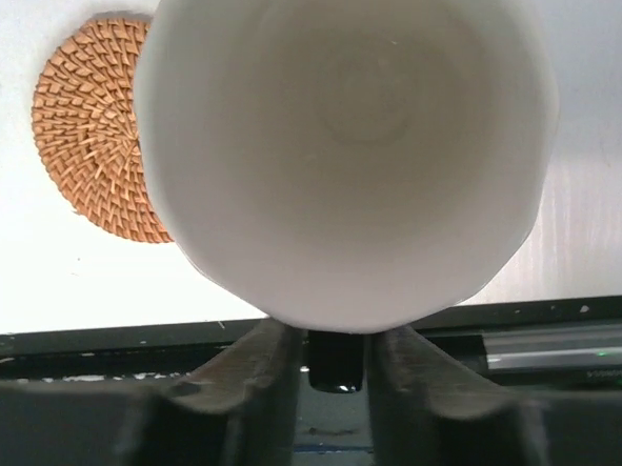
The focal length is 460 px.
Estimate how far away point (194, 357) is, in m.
0.257
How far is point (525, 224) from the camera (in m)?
0.088
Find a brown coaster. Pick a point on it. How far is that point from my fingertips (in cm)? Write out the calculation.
Where the fingertips would meet: pixel (334, 298), depth ≈ 14.9 cm
Brown coaster: pixel (83, 115), depth ≈ 20.0 cm
Ahead = object depth - fingertip depth = 20.0 - 14.9 = 5.1 cm
Right of the fingertips ≈ -11.2 cm
Down from the fingertips ≈ -7.5 cm
Total distance = sqrt(ahead^2 + right^2 + down^2) = sqrt(5.1^2 + (-11.2)^2 + (-7.5)^2) = 14.4 cm
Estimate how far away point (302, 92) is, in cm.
9.0
